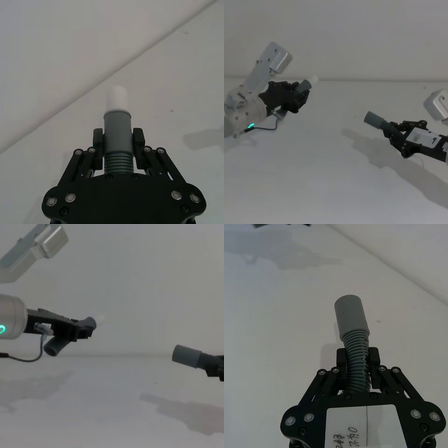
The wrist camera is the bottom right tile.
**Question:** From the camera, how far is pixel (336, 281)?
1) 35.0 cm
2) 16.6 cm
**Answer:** 1

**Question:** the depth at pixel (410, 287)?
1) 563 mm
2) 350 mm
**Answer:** 2

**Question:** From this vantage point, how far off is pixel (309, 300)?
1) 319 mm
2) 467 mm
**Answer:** 1

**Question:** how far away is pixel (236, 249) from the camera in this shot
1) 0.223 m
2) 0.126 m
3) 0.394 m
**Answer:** 3

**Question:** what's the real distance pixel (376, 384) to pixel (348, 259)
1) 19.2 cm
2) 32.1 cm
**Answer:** 2

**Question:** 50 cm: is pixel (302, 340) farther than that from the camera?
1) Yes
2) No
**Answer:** 2

